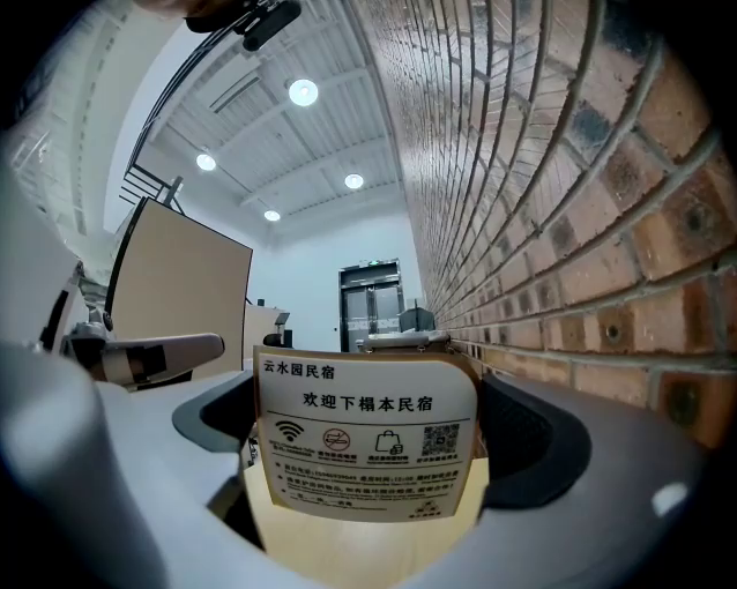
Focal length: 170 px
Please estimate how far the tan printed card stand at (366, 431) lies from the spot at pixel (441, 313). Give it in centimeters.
about 146.9 cm

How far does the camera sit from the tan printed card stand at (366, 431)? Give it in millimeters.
about 75 mm

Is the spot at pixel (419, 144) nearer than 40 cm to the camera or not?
nope

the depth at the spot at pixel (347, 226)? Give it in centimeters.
about 561.0 cm

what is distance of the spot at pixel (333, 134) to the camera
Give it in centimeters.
about 349.4 cm

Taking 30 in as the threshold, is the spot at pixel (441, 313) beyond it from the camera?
yep

